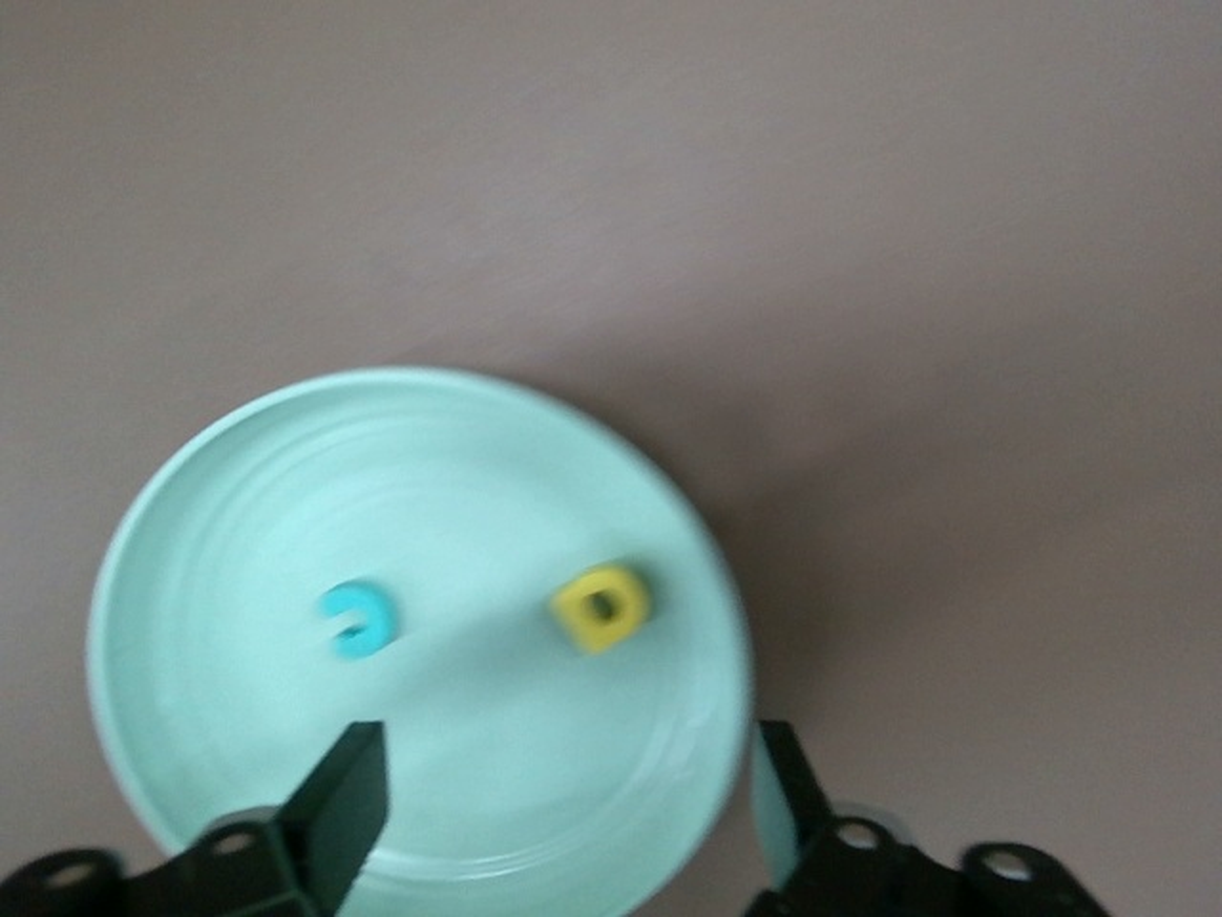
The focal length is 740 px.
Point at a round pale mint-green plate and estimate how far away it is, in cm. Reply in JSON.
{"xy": [562, 774], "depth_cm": 24.6}
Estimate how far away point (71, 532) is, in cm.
23.6
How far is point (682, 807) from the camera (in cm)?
23.7
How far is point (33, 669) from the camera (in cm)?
24.6
